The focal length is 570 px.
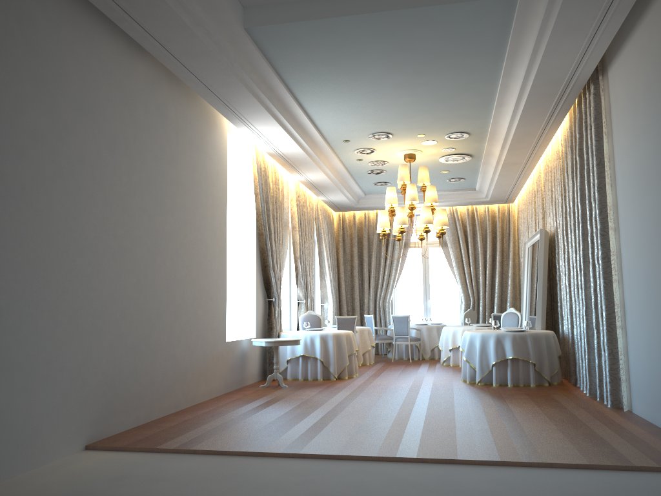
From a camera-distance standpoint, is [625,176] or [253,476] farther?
[625,176]

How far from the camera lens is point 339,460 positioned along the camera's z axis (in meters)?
4.81

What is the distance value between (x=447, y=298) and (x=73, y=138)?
18703 millimetres

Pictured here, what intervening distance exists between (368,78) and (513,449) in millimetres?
5008

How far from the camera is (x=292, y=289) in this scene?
12946 millimetres

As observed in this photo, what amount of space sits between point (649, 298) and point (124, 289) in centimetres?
547

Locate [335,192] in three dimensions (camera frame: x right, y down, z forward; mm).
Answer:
(133, -1336, 13857)

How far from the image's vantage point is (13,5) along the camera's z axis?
4597mm

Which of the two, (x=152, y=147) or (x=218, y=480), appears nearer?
(x=218, y=480)

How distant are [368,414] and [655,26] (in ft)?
16.5

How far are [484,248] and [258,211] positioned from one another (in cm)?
790

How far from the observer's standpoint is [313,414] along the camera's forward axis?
676 cm

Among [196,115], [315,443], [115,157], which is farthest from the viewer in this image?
[196,115]

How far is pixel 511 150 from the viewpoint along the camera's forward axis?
1035 centimetres

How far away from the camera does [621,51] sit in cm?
653

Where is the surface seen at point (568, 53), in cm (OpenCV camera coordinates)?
(268, -219, 645)

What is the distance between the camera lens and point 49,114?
4976 mm

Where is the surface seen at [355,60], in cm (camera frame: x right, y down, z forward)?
(32, -234, 716)

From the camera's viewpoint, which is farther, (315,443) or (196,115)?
(196,115)

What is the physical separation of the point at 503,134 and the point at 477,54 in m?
3.07

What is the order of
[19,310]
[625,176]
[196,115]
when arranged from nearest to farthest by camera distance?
1. [19,310]
2. [625,176]
3. [196,115]

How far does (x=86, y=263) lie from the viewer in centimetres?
542

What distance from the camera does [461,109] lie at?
8960mm
